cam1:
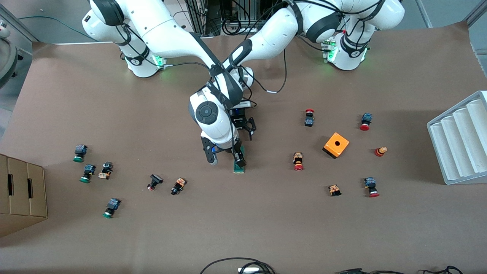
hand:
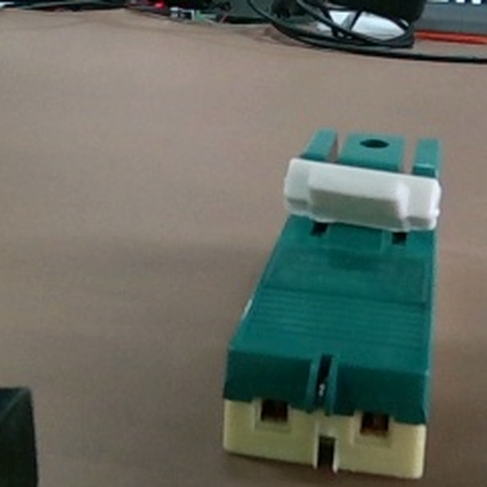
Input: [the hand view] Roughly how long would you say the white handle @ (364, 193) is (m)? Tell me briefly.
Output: Approximately 0.039 meters.
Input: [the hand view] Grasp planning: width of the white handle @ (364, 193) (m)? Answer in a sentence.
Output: I'd say 0.014 meters.
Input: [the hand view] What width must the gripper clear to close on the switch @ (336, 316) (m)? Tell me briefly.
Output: Looks like 0.043 meters.
